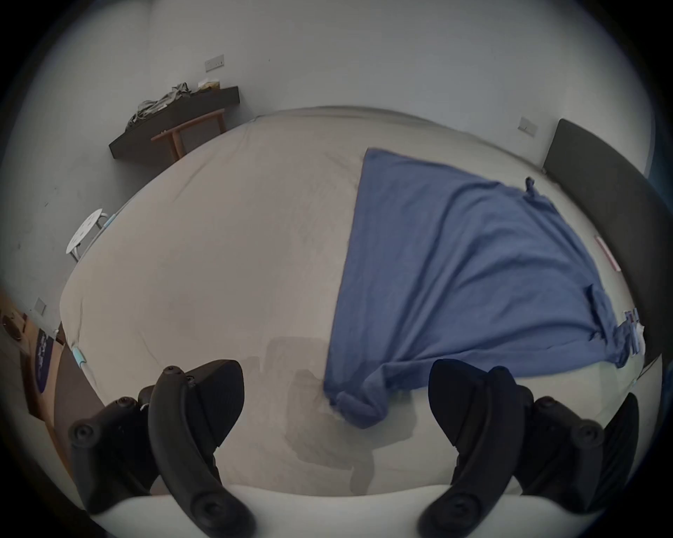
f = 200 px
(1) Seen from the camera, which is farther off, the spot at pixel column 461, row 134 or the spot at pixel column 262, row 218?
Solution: The spot at pixel column 461, row 134
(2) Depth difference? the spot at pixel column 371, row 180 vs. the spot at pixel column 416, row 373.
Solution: 19.1 cm
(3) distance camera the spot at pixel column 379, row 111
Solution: 88.7 cm
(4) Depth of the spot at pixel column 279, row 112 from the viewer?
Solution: 92.4 cm
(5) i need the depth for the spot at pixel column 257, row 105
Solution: 99.0 cm
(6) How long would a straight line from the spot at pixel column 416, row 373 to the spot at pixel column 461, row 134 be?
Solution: 128.2 cm
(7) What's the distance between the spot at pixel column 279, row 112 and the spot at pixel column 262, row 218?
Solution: 112.8 cm
